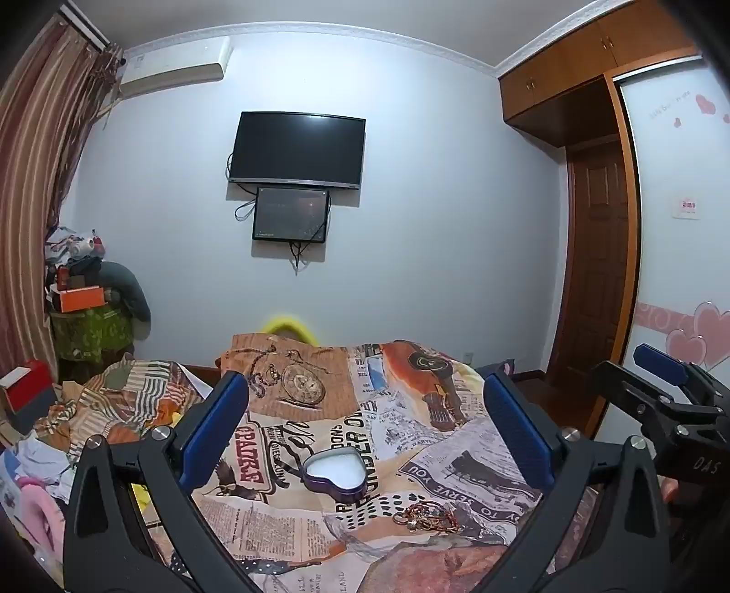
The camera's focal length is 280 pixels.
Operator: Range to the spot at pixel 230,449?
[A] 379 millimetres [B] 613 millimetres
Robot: A
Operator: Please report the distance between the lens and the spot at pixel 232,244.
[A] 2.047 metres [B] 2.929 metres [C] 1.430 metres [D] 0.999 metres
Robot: C
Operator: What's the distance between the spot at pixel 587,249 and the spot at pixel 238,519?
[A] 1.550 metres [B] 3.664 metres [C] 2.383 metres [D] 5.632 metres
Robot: C
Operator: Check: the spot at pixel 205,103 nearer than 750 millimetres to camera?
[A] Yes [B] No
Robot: B
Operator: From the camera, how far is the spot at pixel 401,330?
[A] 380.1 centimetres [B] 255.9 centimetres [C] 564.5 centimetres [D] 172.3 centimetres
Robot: D
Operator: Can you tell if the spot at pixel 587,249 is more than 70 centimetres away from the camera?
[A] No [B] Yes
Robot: B
